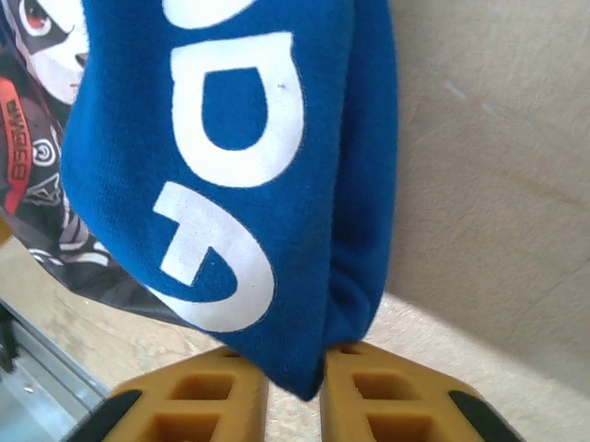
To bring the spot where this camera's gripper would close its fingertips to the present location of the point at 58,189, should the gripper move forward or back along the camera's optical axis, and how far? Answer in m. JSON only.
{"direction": "forward", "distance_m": 0.037}

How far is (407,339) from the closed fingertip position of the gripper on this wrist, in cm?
3.8

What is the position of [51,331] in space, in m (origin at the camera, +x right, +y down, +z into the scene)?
(-0.187, 0.087, 0.278)

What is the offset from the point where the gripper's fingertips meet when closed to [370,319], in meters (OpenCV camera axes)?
(0.020, -0.007, 0.004)

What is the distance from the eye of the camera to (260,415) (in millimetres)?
69

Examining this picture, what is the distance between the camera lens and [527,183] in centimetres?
8.2

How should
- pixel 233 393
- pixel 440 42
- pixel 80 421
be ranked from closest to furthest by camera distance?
pixel 233 393 → pixel 440 42 → pixel 80 421

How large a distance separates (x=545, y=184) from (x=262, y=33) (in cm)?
6.9

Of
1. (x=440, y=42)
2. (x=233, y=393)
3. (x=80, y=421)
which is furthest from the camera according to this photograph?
(x=80, y=421)

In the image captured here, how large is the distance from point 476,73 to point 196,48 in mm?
61

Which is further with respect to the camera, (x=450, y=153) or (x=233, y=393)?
(x=450, y=153)

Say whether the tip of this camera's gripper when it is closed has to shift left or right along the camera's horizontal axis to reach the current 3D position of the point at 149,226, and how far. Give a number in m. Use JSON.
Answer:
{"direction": "left", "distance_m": 0.029}

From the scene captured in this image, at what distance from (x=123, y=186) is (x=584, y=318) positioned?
0.344ft

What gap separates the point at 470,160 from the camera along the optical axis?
8.7cm

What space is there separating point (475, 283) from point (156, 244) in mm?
79

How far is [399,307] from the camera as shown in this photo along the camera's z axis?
10.8cm

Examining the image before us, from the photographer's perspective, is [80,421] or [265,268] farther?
[80,421]

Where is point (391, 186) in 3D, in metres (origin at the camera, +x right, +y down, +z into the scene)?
(0.025, -0.008, 0.092)

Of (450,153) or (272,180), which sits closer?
(272,180)

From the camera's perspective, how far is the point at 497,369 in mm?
97

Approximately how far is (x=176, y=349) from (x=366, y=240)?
135 mm

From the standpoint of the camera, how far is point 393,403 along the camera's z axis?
6.1 centimetres

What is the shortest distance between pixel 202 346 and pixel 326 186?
13.0 centimetres

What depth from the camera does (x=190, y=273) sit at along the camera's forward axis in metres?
0.070

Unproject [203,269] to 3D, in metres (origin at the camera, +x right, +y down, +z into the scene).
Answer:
(-0.017, 0.010, 0.070)

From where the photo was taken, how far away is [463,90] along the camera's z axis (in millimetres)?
84

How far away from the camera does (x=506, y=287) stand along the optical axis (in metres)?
0.090
